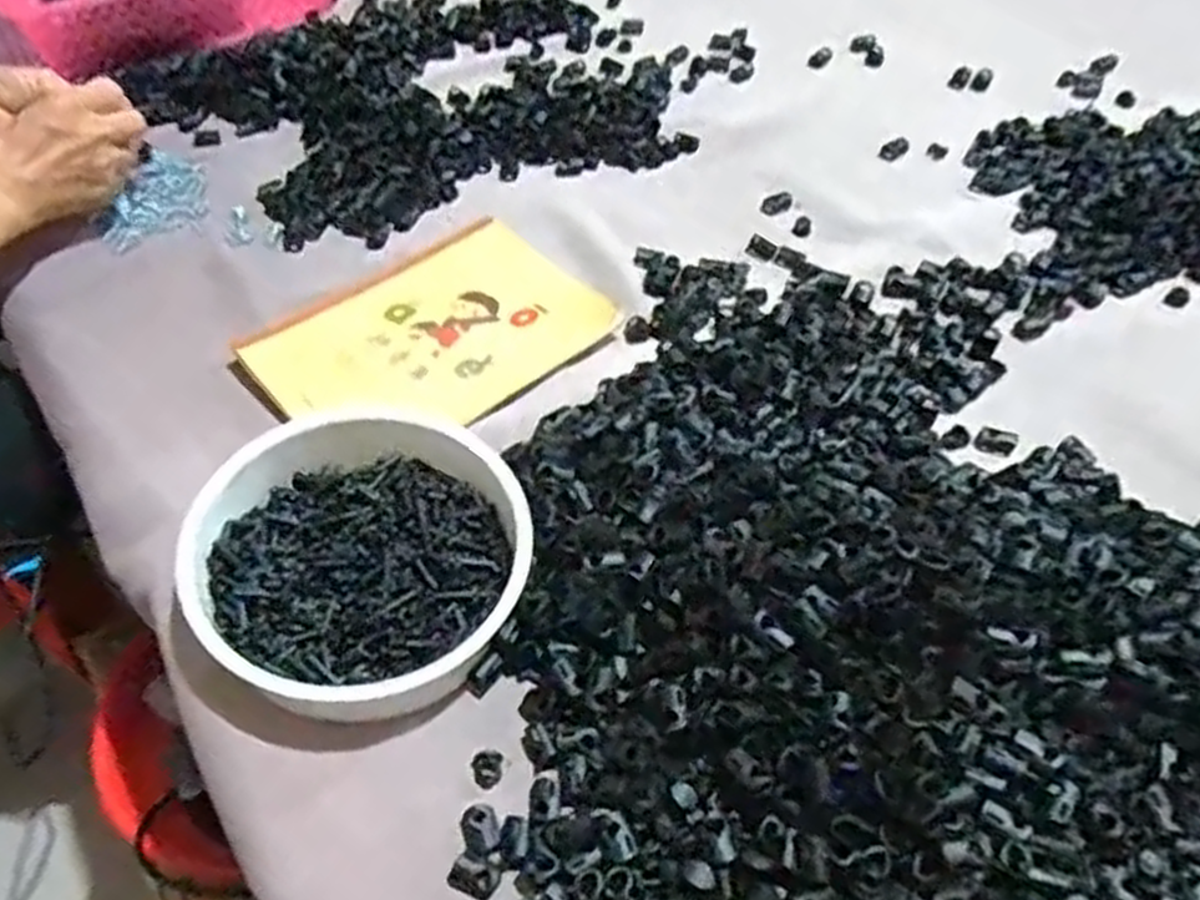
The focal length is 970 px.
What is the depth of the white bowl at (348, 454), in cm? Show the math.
Edges: (173, 564), (532, 564)
Physical size: about 17.9 cm
Size in the image = 532 - 173 = 359 px
Depth = focal length * physical size / size in the image = 970 * 17.9 / 359 = 48.4 cm
